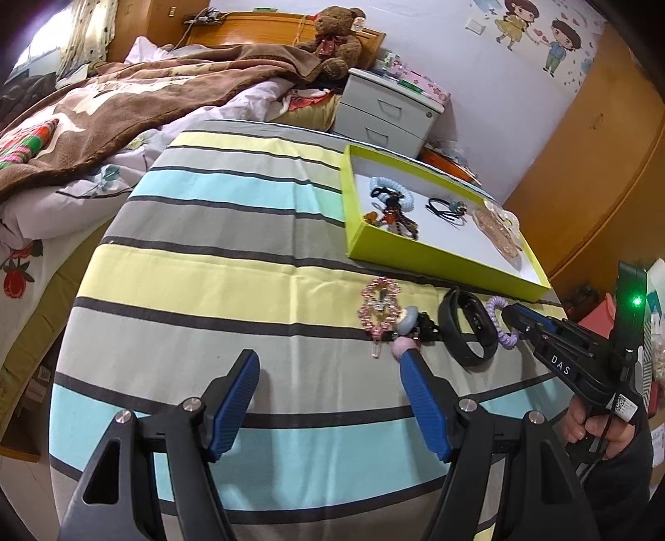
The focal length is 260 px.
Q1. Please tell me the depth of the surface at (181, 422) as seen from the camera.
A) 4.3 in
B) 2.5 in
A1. B)

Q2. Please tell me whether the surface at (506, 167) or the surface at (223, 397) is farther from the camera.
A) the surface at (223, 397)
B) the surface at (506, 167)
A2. B)

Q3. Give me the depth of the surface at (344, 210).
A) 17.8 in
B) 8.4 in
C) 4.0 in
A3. B)

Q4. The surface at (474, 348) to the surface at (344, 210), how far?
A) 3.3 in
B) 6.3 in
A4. B)

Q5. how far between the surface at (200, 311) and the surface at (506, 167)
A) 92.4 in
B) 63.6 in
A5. B)

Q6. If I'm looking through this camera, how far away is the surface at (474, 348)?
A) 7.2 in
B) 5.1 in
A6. A)

